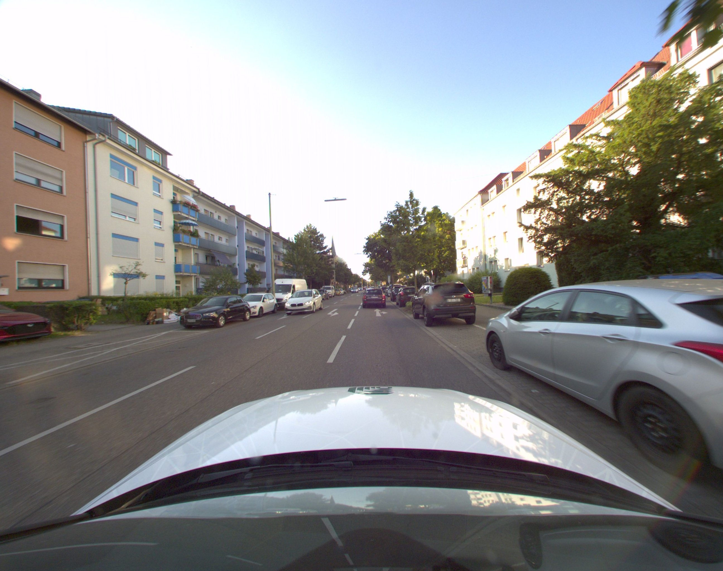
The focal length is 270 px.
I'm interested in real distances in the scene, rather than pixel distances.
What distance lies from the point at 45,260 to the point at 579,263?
26489 mm

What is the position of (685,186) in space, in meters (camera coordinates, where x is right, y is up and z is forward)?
(8.84, 2.67, 7.49)

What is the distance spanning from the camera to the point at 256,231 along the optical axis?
47031 mm

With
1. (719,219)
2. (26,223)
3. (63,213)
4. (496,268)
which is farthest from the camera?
(496,268)

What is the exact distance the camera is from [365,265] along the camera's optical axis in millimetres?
77782

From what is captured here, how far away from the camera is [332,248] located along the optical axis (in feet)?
203

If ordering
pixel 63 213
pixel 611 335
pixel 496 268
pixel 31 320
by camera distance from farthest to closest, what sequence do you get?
pixel 496 268 → pixel 63 213 → pixel 31 320 → pixel 611 335

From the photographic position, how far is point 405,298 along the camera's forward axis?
19.4m

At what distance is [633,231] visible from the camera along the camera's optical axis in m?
9.63

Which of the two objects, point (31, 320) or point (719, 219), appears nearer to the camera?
point (719, 219)

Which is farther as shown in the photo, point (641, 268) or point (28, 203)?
point (28, 203)

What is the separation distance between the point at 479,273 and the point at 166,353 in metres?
29.0

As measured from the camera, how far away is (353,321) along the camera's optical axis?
1201 cm

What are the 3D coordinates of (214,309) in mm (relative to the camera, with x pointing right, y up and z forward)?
(-6712, -1136, 11917)

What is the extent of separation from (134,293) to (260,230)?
96.7ft

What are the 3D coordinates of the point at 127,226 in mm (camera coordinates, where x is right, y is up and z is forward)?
(-18353, 4372, 20780)

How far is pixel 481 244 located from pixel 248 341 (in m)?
31.7

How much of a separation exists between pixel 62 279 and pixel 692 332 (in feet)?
83.6

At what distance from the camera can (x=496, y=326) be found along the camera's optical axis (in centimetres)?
468

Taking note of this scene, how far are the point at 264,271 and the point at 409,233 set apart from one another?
3689 centimetres

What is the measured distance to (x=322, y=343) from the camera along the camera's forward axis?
24.2 feet

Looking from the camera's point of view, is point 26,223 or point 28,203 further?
point 26,223

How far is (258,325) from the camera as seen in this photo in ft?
40.3
